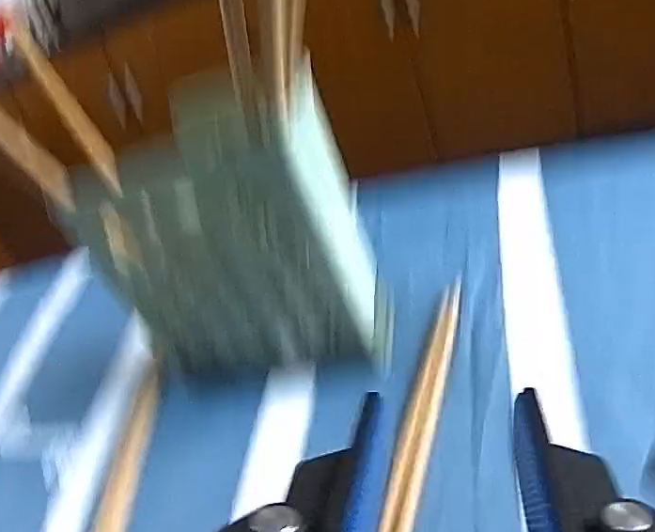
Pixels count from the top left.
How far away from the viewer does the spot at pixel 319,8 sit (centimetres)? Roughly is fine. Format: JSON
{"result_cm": 124}
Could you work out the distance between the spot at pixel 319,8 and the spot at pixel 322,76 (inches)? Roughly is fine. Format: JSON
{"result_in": 7}
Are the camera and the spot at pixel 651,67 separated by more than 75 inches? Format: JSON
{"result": false}
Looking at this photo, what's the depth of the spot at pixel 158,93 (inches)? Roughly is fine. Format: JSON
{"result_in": 55}
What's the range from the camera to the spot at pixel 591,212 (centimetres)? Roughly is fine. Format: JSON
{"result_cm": 33}
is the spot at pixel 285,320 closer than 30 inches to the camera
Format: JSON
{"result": true}
